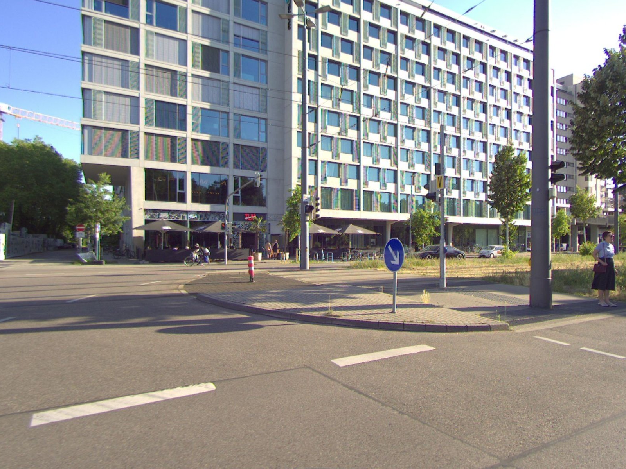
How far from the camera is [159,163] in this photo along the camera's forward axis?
1451 inches

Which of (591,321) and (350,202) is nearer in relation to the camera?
(591,321)

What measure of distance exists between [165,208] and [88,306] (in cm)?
3148

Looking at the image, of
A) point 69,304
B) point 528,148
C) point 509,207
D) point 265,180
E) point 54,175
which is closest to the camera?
point 69,304

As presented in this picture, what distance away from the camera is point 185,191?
38.0 m

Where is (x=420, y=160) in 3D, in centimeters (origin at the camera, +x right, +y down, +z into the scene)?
(1437, -951, 5114)

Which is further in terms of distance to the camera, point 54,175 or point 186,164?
point 54,175

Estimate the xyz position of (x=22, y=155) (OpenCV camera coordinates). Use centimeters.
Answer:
(-5588, -1464, 7531)

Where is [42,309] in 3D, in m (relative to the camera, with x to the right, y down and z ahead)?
(-5.05, 1.35, 7.30)

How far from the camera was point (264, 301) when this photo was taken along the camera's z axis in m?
7.61

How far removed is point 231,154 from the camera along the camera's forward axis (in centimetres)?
4034

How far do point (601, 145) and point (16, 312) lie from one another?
49.5 ft

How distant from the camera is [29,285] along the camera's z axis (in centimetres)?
1125

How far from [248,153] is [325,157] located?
337 inches

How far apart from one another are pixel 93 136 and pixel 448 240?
4546cm

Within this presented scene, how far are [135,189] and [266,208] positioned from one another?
12955mm

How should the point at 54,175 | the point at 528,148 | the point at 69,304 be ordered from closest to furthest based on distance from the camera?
the point at 69,304 < the point at 528,148 < the point at 54,175

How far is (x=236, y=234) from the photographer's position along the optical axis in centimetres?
4065

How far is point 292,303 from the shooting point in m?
7.40

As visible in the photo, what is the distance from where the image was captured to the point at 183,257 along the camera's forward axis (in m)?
33.2

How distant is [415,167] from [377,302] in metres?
45.2

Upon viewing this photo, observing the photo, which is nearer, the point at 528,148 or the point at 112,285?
the point at 528,148

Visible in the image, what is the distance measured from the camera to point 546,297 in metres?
8.24
